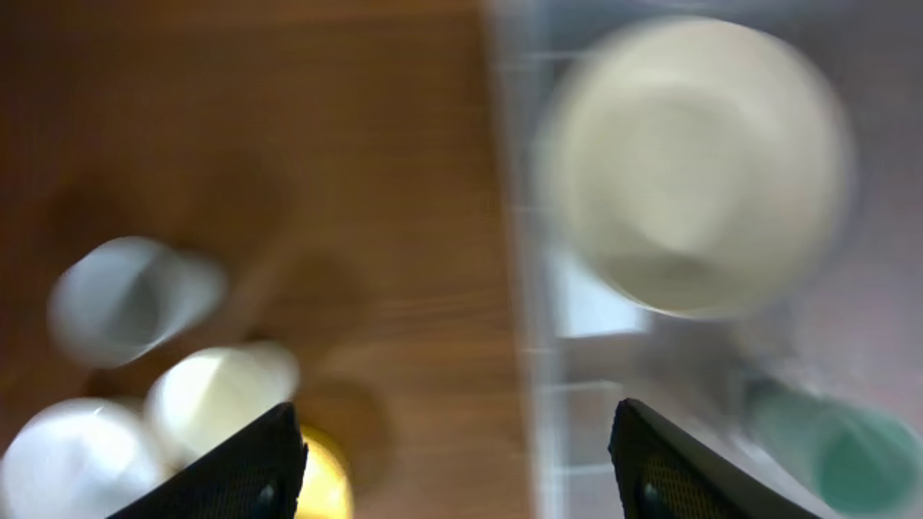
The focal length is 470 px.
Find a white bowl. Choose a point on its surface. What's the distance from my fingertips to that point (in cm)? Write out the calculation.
Where the fingertips would meet: pixel (457, 426), depth ~ 9.5 cm
White bowl: pixel (697, 150), depth ~ 37.0 cm
Forward = object depth - fingertip depth = 37.0 - 9.5 = 27.5 cm
Right of the fingertips ~ 18.8 cm
Down from the fingertips ~ -12.2 cm
Distance = sqrt(forward**2 + right**2 + down**2) = sqrt(27.5**2 + 18.8**2 + (-12.2)**2) = 35.5 cm
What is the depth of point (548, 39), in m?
0.40
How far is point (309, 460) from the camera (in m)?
0.38
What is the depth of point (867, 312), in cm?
40.2
